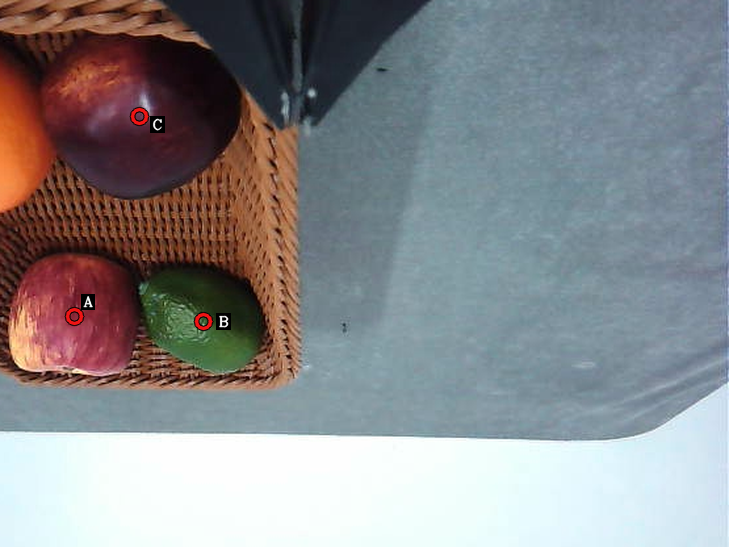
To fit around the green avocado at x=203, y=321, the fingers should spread 2.2in.
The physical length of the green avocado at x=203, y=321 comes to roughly 3.2in.
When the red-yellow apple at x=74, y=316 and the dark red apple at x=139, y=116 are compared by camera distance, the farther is the red-yellow apple.
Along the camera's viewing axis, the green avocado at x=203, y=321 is 13.6in out.
